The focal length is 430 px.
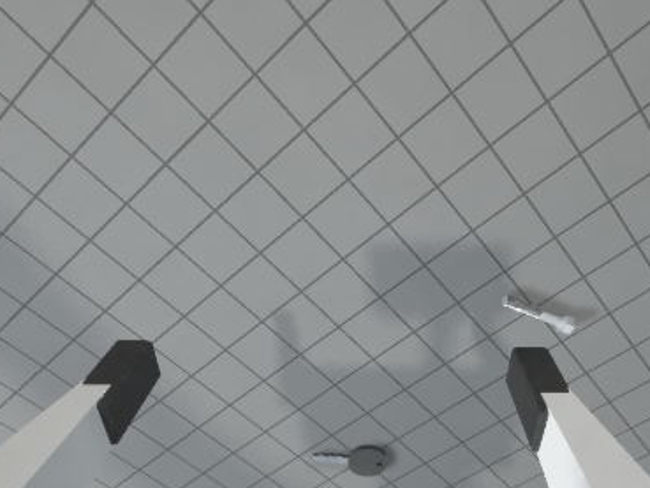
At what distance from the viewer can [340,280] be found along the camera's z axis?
9.28 inches

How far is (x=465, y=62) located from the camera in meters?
0.18

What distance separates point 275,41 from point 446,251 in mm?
128

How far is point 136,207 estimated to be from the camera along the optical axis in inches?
9.01

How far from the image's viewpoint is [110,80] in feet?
0.67

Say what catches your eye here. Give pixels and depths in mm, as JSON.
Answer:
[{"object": "bolt", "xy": [539, 314], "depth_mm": 224}, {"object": "key", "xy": [358, 460], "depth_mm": 289}]

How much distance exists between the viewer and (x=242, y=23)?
0.618 ft

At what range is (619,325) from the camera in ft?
0.76

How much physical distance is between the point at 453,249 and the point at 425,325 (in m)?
0.05

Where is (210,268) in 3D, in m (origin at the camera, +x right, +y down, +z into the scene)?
(-0.060, 0.013, 0.240)

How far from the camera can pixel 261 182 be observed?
0.22 metres

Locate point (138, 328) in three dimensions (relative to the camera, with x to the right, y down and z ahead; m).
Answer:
(-0.106, 0.049, 0.261)

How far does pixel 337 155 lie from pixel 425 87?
0.167ft

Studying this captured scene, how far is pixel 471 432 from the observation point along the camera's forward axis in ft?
0.90
